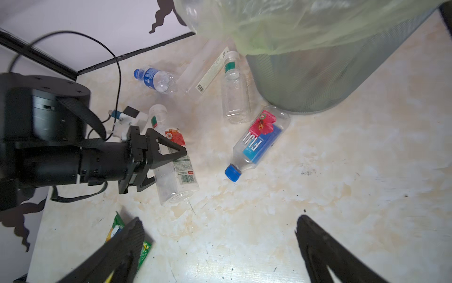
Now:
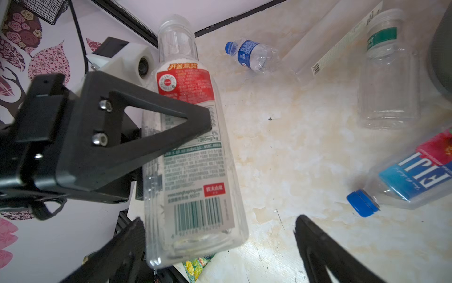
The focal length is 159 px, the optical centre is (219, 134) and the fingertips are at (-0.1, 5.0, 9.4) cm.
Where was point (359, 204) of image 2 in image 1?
[230, 174]
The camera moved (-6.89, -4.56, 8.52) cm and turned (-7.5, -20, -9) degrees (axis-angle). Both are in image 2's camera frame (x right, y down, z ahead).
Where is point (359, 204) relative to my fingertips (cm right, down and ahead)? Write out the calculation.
In image 1: (230, 174)
Lens distortion: small
Corrected for the turn = (230, 174) rotated by (7.5, 20, 9) degrees = (283, 161)
Shift in x = 283 − 359 = -76 px
Pixels from centre = 283 − 219 = 64 px
Depth = (focal length × move right − pixels from centre × move ahead) / shift = (159 × (-6.89) − 64 × 8.52) / (-76) = (-1095.51 − 545.28) / (-76) = -1640.79 / (-76) = 21.6 cm
Right of the camera ≈ 19.1 cm
Down from the camera ≈ 8.9 cm
Offset = (right, down, depth) − fingertips = (19.1, 8.9, 21.6) − (-0.1, 5.0, 9.4) = (19.2, 3.9, 12.2) cm
Is that point where the fingertips would close? no
